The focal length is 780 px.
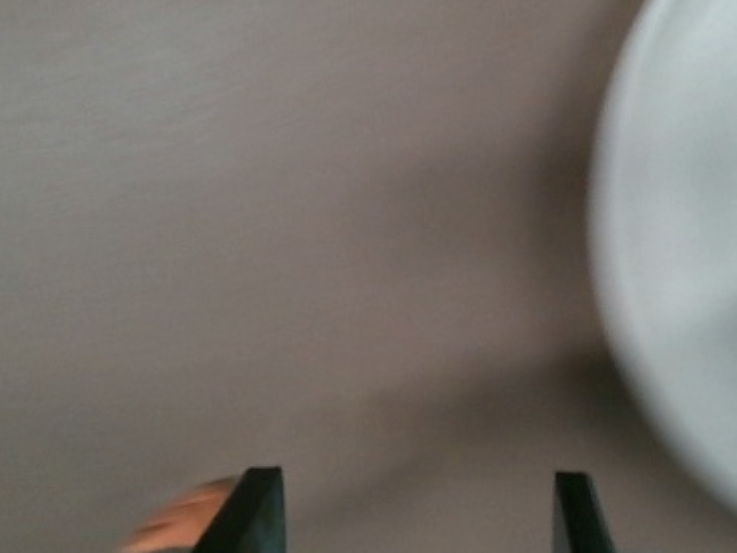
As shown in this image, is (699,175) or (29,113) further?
(29,113)

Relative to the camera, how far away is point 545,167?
0.678ft

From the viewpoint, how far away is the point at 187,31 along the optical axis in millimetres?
212

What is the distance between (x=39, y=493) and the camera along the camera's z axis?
24.6 centimetres

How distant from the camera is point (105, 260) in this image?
0.228 meters

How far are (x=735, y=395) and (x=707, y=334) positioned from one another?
1.9 centimetres

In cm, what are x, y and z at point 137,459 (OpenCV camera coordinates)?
(-6.6, 5.3, 24.0)

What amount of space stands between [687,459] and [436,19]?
0.144 m

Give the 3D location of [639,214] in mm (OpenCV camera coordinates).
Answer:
(70, -16, 192)

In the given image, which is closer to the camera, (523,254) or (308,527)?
(523,254)

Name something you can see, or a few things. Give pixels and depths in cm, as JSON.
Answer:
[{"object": "beige plate", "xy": [729, 348], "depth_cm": 20.3}]

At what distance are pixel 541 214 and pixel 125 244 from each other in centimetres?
11.6

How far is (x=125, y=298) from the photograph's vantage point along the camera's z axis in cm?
23.0

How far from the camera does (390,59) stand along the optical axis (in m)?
0.207

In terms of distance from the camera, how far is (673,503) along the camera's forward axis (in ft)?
0.728

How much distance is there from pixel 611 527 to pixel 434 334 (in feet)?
0.257

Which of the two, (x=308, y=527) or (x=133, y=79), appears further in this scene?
(x=308, y=527)

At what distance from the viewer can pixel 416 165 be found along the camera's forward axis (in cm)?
21.1
